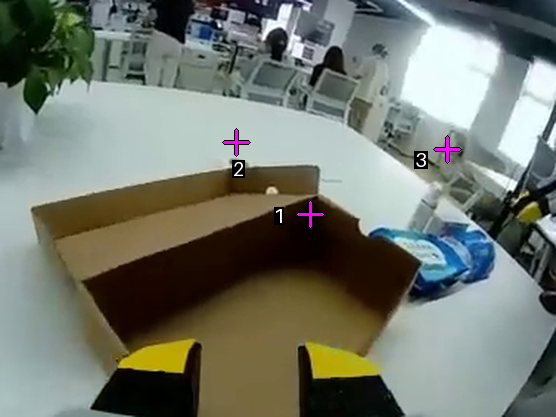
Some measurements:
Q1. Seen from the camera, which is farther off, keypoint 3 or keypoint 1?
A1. Keypoint 3

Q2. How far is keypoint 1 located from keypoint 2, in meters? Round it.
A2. Around 0.4 m

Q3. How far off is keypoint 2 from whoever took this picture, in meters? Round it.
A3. Around 0.7 m

